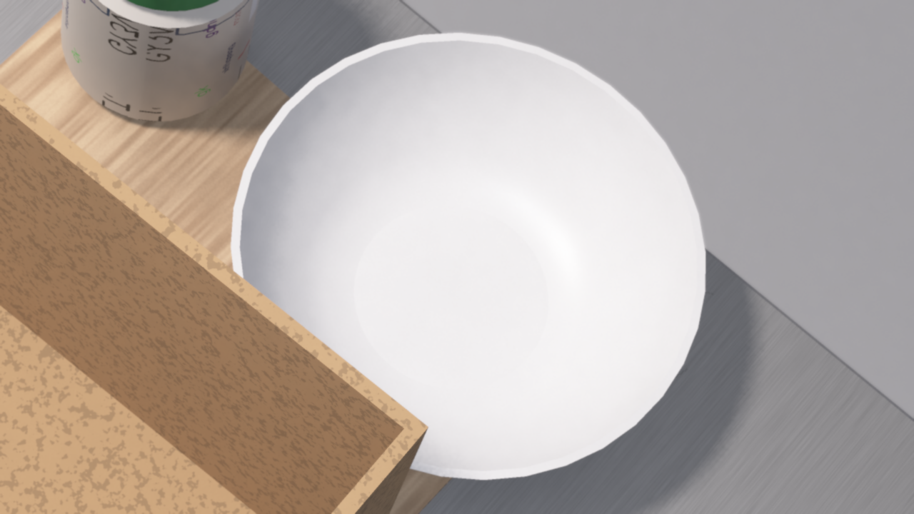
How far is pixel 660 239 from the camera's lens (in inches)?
41.32

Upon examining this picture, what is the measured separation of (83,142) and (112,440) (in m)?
0.11

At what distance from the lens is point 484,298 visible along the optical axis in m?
1.06

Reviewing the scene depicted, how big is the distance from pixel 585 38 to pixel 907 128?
24.6 centimetres

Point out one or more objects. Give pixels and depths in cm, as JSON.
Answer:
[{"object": "bowl", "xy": [479, 245], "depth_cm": 107.0}]

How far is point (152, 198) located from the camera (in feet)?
3.48

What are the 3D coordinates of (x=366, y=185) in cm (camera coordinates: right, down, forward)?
(-3.3, -2.6, 106.6)

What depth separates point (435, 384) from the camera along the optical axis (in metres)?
1.05

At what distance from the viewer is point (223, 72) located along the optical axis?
1.05 metres

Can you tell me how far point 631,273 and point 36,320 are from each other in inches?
8.30

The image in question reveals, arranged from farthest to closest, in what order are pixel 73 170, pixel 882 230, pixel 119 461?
1. pixel 882 230
2. pixel 119 461
3. pixel 73 170

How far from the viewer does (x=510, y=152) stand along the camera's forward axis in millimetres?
1073

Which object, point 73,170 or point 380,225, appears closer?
point 73,170

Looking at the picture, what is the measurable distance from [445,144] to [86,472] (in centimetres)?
17.7

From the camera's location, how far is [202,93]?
3.461 ft

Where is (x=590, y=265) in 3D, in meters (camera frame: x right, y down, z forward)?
(0.048, 0.003, 1.067)

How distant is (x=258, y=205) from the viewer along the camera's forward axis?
1025 millimetres

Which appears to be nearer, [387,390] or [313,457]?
[313,457]
